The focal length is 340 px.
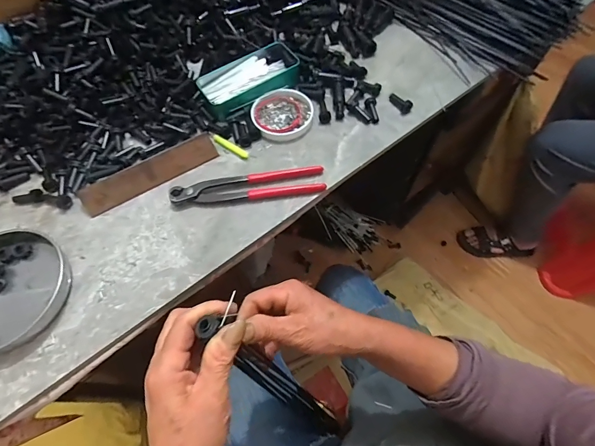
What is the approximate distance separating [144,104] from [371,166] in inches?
32.62

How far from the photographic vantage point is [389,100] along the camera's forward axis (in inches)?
20.80

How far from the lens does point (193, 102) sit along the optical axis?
51.9cm

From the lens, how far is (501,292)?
1239 millimetres

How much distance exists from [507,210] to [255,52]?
3.669 ft

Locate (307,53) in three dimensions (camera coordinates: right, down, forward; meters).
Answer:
(0.016, -0.278, 0.556)

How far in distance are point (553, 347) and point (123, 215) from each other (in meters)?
1.376

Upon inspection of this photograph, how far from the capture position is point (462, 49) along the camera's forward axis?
567 mm

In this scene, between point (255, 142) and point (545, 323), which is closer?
point (255, 142)

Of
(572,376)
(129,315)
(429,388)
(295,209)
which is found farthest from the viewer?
(572,376)

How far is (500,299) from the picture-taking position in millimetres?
1222

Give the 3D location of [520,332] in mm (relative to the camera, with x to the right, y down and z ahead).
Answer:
(767, 376, 1170)

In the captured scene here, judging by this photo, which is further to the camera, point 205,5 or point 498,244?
point 498,244

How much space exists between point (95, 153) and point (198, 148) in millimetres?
150

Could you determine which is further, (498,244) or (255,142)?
(498,244)

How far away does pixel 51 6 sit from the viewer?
60.6cm

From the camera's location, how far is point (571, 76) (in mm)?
1285

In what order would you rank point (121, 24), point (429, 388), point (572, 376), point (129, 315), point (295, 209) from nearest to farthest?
point (429, 388)
point (129, 315)
point (295, 209)
point (121, 24)
point (572, 376)

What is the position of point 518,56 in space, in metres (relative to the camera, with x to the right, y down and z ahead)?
(0.366, -0.276, 0.561)

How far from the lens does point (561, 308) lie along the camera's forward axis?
48.03 inches

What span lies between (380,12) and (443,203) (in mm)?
887

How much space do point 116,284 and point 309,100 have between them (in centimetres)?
36.4

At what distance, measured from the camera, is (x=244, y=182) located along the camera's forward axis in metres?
0.453
